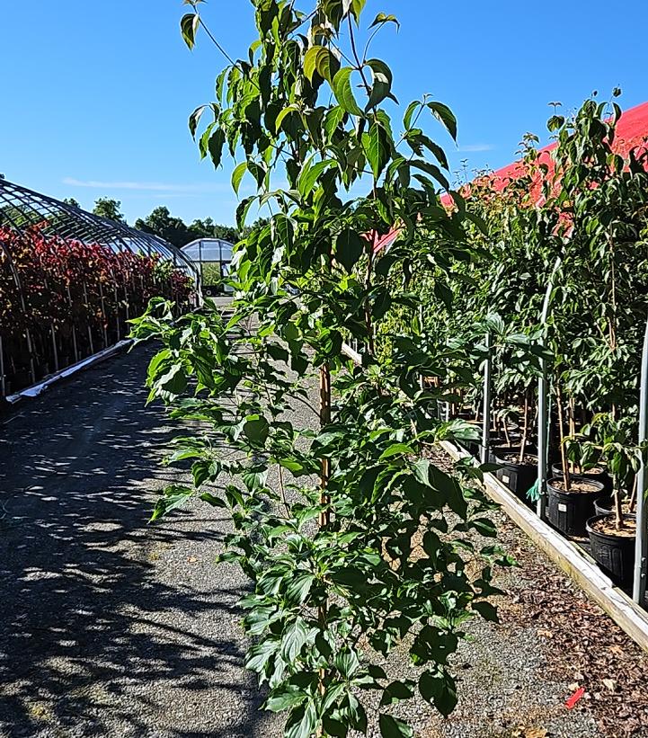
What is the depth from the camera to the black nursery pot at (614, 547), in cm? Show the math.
Edge pixels: (625, 514), (625, 589)
Physical span across the line of sight ≈ 40.5 cm
Span in the image = 589 - 514 = 75 px
Focal length ≈ 650 px
Distance = focal length * physical span / span in the image = 650 * 40.5 / 75 = 351.0 cm
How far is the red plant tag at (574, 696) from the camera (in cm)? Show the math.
Edge pixels: (584, 687), (566, 708)
Physical span across the line of sight ≈ 11.2 cm
Span in the image = sqrt((584 - 566)^2 + (708 - 687)^2) = 28 px
Distance = focal length * physical span / span in the image = 650 * 11.2 / 28 = 260.0 cm
